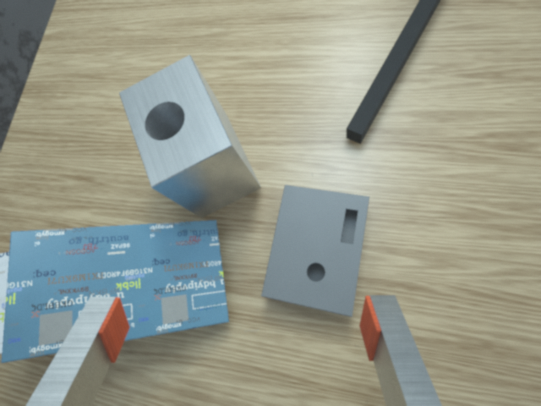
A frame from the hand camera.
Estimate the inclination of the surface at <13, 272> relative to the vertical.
57°
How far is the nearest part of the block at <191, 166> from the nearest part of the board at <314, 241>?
0.8 inches
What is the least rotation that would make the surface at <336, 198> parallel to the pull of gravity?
90°
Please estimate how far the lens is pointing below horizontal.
70°
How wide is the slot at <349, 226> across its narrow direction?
0.3 inches
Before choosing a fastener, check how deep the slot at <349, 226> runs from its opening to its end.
0.4 inches
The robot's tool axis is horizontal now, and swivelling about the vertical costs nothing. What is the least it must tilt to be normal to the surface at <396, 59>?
90°
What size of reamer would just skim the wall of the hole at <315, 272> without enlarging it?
0.4 inches
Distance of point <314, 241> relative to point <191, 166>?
3.3 inches
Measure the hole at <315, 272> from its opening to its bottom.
0.4 inches
